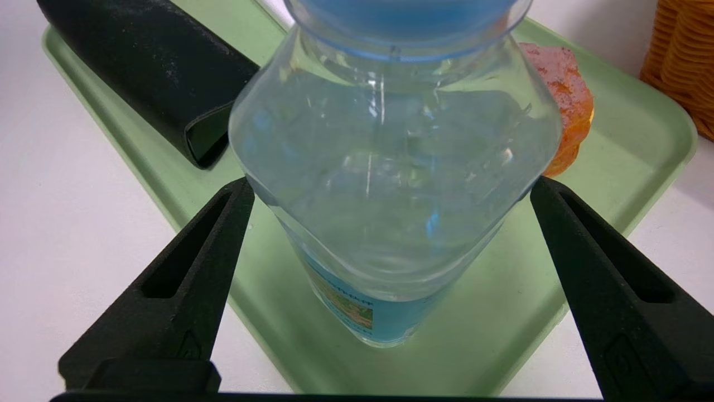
Prompt: Guess how far the bun at column 563, row 84 is from the lens.
A: 35 cm
B: 17 cm
Response: B

Prompt: How much distance separates the camera from the point at column 553, row 85?
A: 29 cm
B: 17 cm
Response: B

Prompt: how far away is the point at column 567, row 337 from the camera in this shot
A: 10 cm
B: 30 cm
C: 53 cm
D: 17 cm
Response: D

Prompt: So how far is the point at column 531, row 59 from the bun at column 563, row 84?
A: 2 cm
B: 7 cm
C: 4 cm
Response: A

Prompt: Can you tell how far the point at column 531, row 59 is from the camera?
A: 8 cm
B: 17 cm
Response: B

Prompt: Work out how far the point at column 458, row 325 is from the camera's viewpoint.
A: 27 cm
B: 17 cm
Response: B

